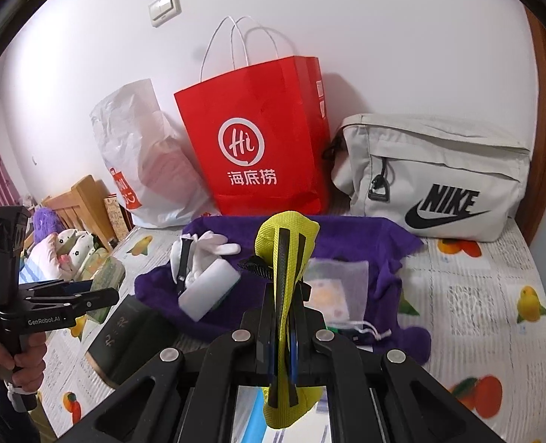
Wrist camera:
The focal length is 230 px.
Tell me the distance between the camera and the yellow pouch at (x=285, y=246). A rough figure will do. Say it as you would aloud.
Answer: Ten centimetres
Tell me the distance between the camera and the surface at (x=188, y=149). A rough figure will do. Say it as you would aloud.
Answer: Fifty centimetres
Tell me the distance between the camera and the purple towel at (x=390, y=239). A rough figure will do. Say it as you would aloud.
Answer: Twenty-eight centimetres
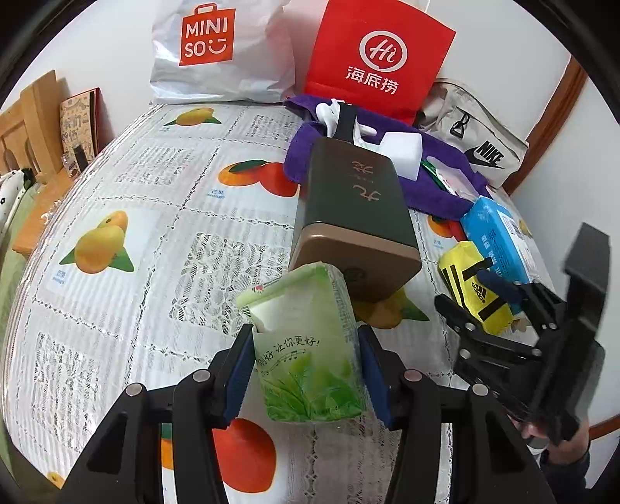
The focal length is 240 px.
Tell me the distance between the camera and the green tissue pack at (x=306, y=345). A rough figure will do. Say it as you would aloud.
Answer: Ten centimetres
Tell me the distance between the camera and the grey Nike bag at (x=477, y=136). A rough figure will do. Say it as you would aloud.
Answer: Thirty-five centimetres
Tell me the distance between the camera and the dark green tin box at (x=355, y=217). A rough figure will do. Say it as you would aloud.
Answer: Fourteen centimetres
